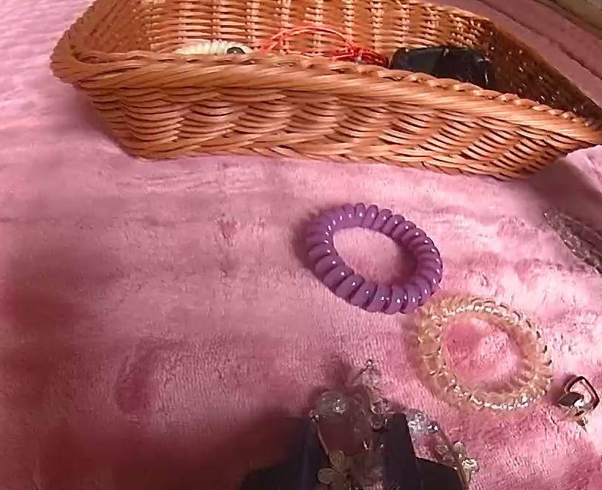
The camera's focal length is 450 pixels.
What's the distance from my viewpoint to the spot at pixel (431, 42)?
Estimated at 0.327 m.

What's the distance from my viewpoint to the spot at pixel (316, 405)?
Estimated at 0.121 m.

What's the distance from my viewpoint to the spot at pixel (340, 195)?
Estimated at 0.197 m.

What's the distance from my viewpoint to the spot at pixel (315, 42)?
Estimated at 0.311 m.

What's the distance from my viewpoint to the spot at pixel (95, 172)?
Estimated at 0.188 m.

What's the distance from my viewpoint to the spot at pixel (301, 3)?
Estimated at 0.298 m.

